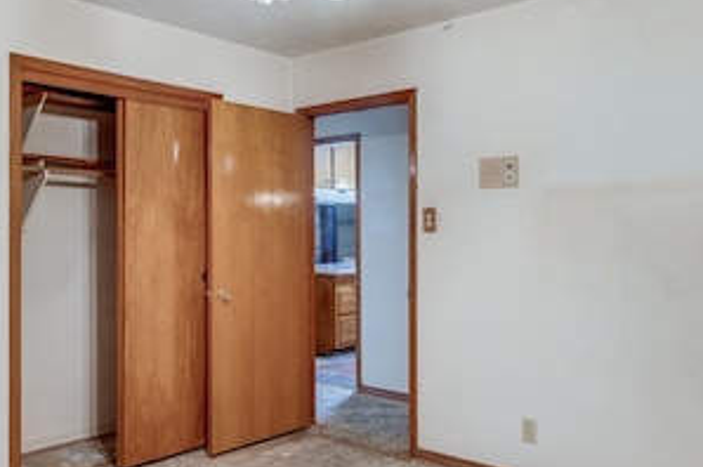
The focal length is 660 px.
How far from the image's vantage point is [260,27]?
359 cm

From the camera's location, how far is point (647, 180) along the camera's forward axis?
3059 millimetres

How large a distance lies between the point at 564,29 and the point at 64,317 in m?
3.04

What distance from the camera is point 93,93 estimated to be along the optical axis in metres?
3.21

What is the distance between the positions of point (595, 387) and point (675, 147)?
1104 millimetres

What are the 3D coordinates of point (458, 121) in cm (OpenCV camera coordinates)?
(54, -57, 359)

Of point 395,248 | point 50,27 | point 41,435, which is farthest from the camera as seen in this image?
point 395,248

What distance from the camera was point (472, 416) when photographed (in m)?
3.49

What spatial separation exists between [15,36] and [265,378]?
2233mm

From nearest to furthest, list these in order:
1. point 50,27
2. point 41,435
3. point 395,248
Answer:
point 50,27 < point 41,435 < point 395,248

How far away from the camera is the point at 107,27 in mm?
3220

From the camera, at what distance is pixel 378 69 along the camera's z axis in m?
3.89

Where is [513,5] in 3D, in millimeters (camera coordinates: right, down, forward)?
(758, -1096, 3415)

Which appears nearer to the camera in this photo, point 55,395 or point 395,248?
point 55,395

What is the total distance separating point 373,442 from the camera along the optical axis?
3948 mm

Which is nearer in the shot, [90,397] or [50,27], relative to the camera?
[50,27]

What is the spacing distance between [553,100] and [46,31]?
2390 mm

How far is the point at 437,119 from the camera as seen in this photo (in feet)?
12.0

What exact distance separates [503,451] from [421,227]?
4.07 ft

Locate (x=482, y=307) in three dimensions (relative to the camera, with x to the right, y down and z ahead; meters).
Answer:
(0.65, 0.39, 3.49)

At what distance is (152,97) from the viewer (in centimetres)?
345

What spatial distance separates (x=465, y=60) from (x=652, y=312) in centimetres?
153

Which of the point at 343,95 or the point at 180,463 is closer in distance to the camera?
the point at 180,463
